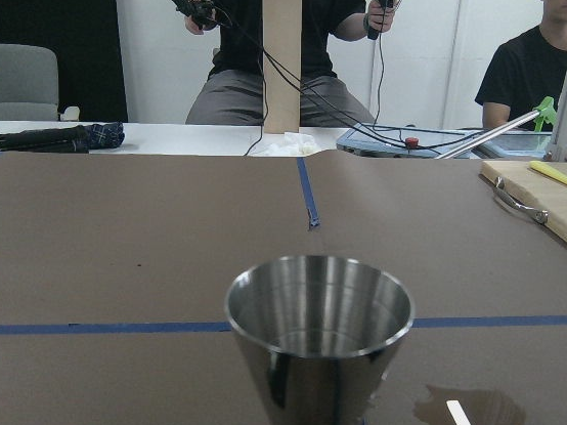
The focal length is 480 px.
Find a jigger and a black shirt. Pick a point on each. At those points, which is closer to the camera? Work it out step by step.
Jigger: at (320, 323), depth ≈ 14.7 cm
Black shirt: at (330, 0), depth ≈ 156.1 cm
Comparison: 14.7 < 156.1
Answer: jigger
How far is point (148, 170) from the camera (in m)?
0.594
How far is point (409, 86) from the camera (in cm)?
253.8
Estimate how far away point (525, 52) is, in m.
1.726
